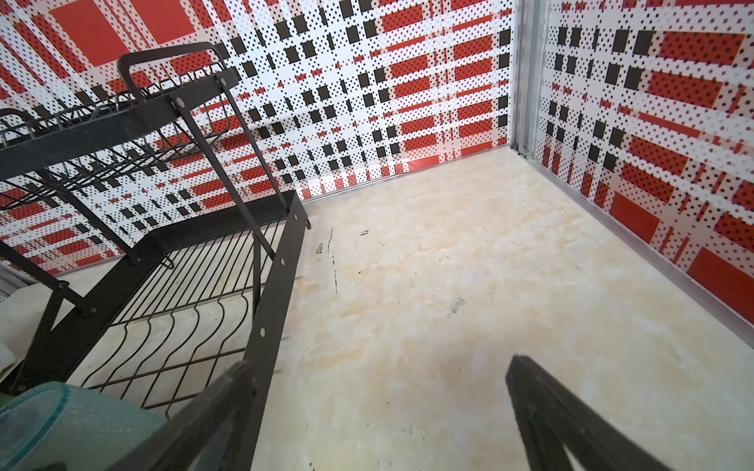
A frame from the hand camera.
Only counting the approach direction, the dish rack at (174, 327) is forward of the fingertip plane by 195mm.
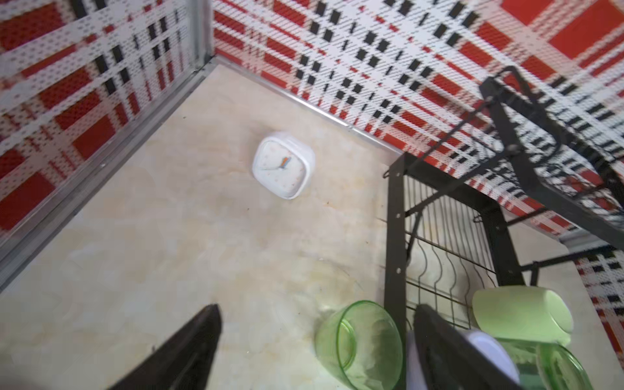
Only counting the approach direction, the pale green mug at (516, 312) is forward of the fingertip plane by 161mm.
